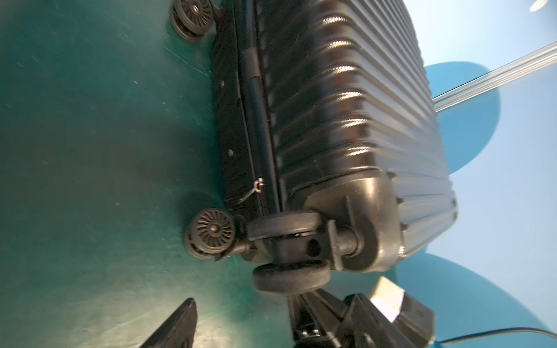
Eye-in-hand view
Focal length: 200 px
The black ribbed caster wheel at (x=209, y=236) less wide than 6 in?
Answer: yes
